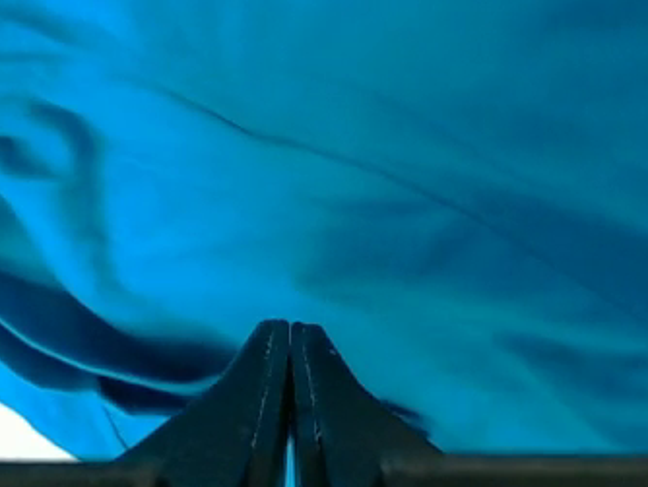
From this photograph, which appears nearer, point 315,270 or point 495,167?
point 495,167

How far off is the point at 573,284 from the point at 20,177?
0.110 m

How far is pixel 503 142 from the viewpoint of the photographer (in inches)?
5.00

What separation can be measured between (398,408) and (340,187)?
7.3cm

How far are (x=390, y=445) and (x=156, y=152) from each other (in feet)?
0.261

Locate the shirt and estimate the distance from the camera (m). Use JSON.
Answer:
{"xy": [354, 14], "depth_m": 0.114}

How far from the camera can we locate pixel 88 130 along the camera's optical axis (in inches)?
5.61

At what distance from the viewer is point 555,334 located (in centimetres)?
15.6

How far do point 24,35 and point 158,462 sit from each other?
85 millimetres

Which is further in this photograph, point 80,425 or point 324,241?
point 80,425

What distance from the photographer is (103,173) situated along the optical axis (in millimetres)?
149

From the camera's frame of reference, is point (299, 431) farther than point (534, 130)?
No

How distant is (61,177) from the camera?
0.149 meters

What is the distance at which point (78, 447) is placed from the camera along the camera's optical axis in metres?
0.251

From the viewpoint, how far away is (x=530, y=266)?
14.7 centimetres

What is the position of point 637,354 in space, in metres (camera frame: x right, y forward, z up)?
(0.062, 0.156, -0.022)

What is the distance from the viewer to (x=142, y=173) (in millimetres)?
147

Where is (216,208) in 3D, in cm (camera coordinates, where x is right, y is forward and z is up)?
(-2.1, 14.9, 0.7)
